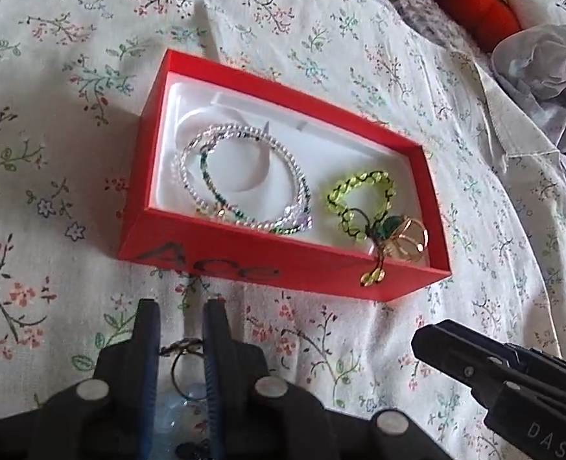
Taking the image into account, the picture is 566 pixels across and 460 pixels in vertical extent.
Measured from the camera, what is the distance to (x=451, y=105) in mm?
510

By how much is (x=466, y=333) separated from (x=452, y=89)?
43.6 cm

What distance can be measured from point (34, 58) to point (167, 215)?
15.6cm

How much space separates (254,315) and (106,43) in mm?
204

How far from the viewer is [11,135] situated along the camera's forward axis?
0.539 ft

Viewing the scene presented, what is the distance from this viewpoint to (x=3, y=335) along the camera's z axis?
131mm

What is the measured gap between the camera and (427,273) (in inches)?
8.39

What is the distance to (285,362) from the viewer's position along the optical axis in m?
0.200

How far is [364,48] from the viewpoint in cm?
41.9

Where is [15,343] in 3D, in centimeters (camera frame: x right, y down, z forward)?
(-10.7, 5.0, 13.4)

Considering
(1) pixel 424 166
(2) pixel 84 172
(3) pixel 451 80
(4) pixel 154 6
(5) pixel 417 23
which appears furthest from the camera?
(5) pixel 417 23

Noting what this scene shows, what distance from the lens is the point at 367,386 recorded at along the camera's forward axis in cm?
22.6

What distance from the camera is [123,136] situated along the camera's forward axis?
0.671 ft

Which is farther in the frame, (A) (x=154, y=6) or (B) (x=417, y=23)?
(B) (x=417, y=23)

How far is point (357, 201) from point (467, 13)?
2.490 feet

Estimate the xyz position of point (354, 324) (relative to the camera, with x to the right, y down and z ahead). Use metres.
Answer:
(0.046, 0.057, 0.237)

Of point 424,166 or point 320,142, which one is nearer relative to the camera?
point 320,142

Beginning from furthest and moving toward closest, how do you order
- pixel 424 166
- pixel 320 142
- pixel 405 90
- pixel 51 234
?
pixel 405 90 → pixel 424 166 → pixel 320 142 → pixel 51 234

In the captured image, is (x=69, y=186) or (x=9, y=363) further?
(x=69, y=186)

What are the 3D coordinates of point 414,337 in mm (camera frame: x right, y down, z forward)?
(71, 55, 195)

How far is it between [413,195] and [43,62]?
249 mm

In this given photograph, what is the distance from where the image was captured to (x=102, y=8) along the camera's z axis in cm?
26.0

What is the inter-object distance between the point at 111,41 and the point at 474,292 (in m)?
0.364
